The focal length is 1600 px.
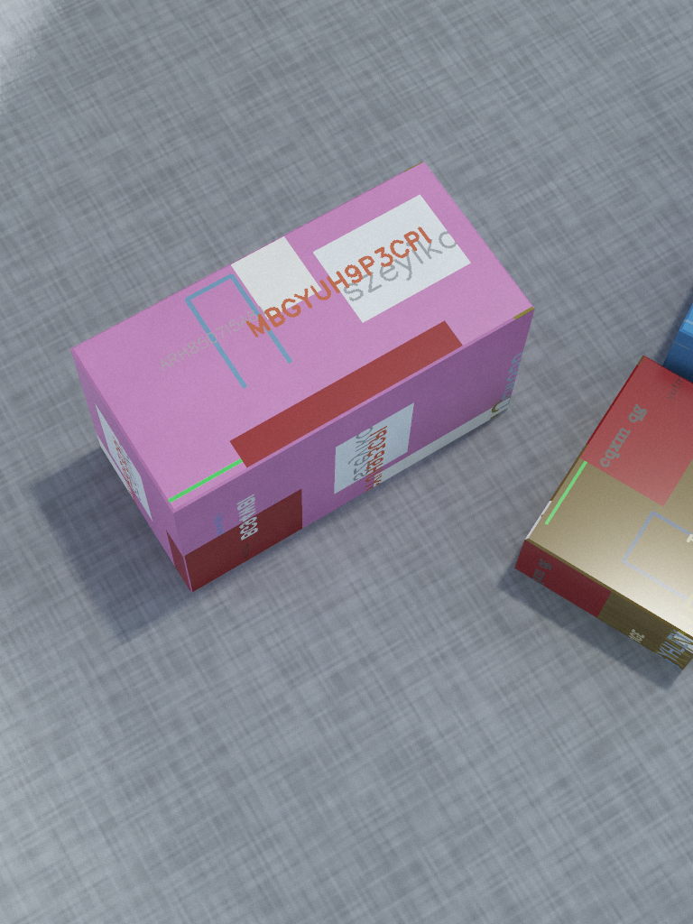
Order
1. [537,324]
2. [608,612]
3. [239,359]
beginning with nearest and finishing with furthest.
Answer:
[239,359] < [608,612] < [537,324]

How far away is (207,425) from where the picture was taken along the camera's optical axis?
49.8cm

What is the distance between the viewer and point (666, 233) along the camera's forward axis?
0.621m

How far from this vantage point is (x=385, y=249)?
1.717 ft

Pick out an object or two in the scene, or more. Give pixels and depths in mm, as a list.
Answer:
- box (305,373): 506 mm

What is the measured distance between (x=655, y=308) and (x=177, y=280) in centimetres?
18.2

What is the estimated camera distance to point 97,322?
60.1 centimetres

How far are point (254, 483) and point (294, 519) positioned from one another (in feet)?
0.180

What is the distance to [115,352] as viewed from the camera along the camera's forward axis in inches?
19.97

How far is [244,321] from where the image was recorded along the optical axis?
512 millimetres

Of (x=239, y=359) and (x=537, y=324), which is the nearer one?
(x=239, y=359)

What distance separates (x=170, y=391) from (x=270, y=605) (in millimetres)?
97

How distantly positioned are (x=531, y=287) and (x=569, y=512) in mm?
108

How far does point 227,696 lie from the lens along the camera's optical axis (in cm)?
54.8

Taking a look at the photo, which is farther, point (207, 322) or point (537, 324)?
point (537, 324)

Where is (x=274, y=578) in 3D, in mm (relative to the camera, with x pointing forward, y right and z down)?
(564, -25, 41)

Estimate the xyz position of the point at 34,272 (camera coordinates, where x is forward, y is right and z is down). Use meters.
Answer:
(0.609, -0.118, -0.072)

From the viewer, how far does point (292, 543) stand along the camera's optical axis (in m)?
0.569
